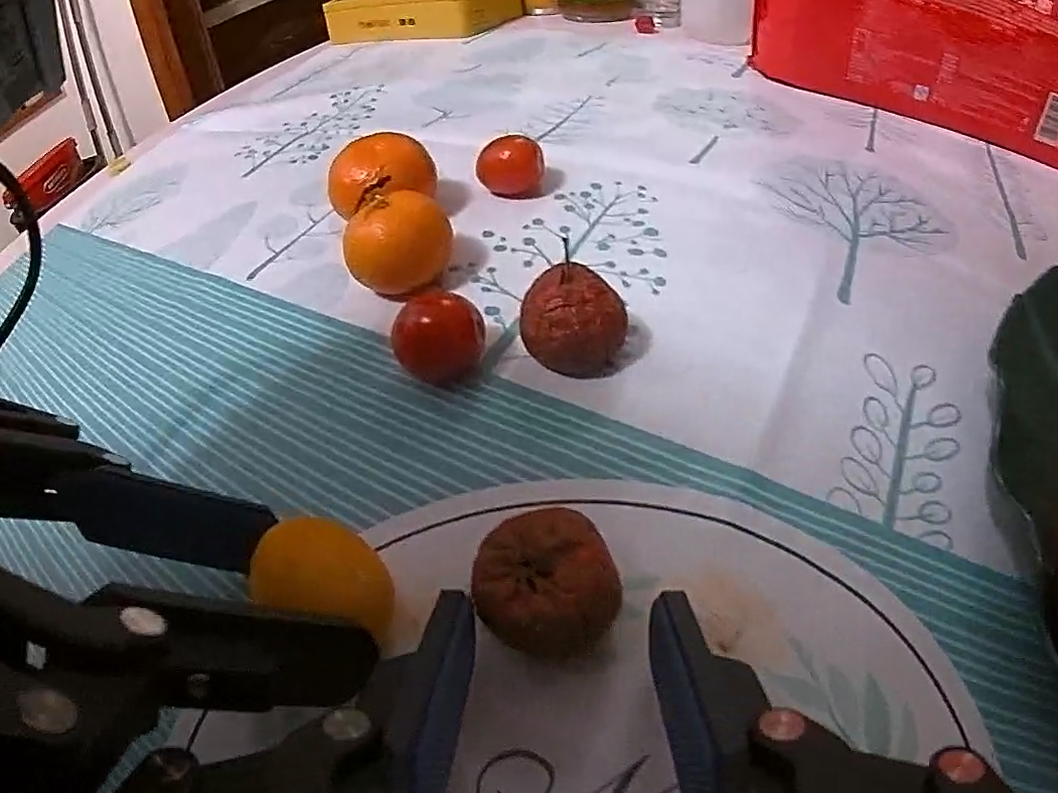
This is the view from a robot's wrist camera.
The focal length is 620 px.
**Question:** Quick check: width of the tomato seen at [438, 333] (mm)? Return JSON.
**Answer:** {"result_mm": 28}

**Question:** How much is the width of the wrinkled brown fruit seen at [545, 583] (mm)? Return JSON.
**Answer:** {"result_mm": 29}

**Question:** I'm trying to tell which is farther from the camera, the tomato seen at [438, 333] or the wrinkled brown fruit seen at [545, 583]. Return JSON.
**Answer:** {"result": "tomato"}

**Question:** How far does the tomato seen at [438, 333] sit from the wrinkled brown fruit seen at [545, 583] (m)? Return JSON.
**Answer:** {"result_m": 0.088}

